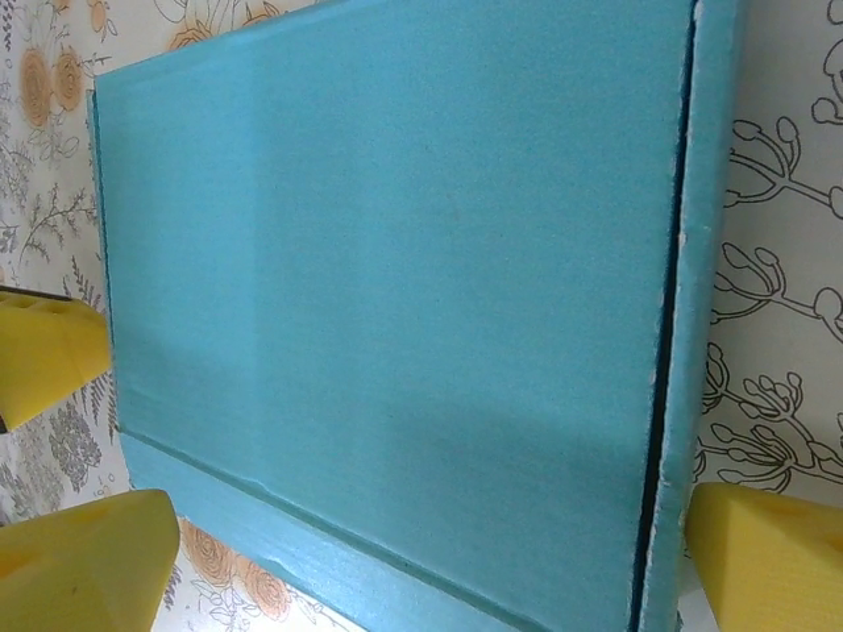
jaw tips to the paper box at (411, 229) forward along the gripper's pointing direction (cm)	3.3
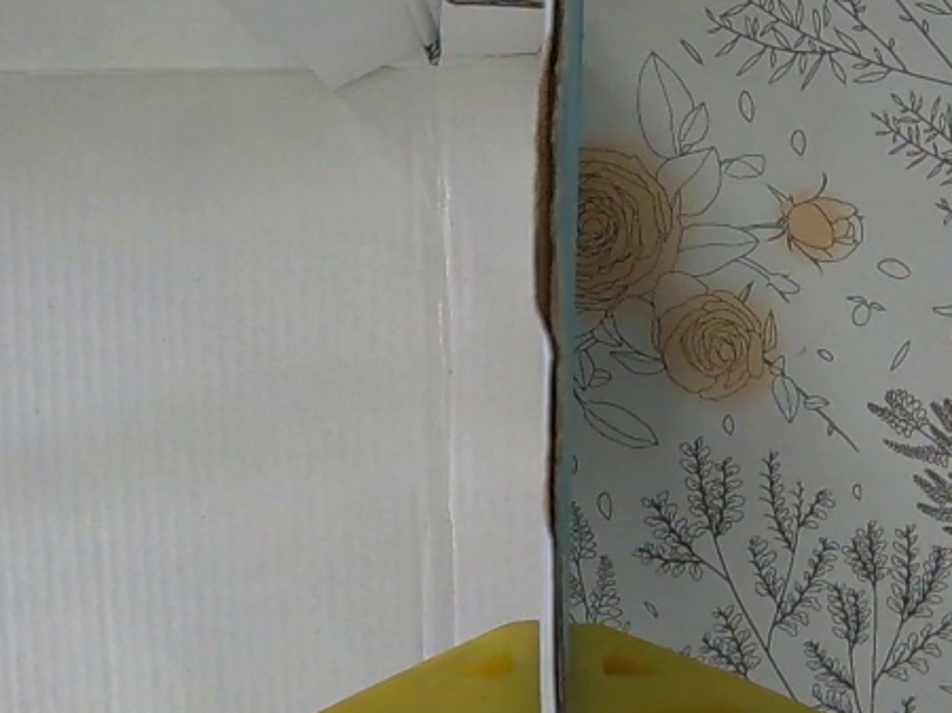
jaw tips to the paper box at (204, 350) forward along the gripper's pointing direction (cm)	11.5
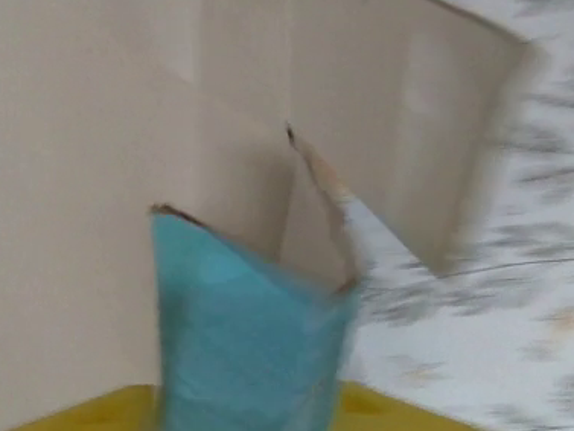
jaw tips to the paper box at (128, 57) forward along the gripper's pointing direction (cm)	17.8
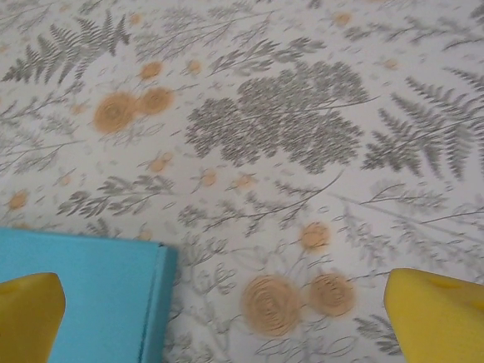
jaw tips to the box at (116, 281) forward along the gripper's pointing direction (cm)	9.5
